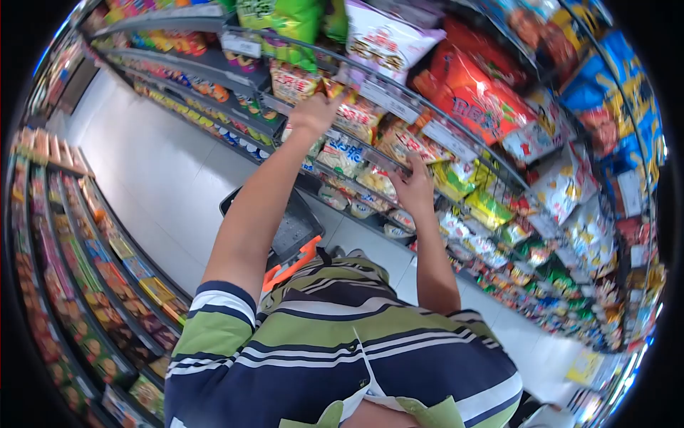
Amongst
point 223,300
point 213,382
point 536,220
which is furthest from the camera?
point 536,220

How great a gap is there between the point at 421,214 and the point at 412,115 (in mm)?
206

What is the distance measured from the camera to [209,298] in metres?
0.20

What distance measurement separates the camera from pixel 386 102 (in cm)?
31.4

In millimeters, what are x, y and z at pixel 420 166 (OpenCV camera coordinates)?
(177, -110, 463)

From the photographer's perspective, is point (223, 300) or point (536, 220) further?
point (536, 220)

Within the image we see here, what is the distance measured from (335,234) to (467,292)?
1.28 metres

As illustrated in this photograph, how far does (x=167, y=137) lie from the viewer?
60.59 inches

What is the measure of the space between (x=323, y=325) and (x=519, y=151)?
1.636 feet

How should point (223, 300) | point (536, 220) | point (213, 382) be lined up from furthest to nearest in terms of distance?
point (536, 220) → point (223, 300) → point (213, 382)

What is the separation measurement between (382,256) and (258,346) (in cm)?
168.6

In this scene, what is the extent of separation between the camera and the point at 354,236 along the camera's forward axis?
1586 mm

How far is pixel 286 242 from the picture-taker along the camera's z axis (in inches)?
58.69

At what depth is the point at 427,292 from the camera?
0.43 meters

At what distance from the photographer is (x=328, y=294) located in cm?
37.7

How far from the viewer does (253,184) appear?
316mm

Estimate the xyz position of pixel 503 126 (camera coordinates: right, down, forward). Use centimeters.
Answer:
(23.9, -13.1, 23.8)

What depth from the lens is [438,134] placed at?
1.046 ft

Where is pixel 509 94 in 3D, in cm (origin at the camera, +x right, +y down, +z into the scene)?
(24.2, -17.3, 20.8)

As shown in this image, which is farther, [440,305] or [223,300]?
[440,305]

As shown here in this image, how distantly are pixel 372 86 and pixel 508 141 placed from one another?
1.008ft

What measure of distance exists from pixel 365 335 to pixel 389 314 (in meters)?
0.06
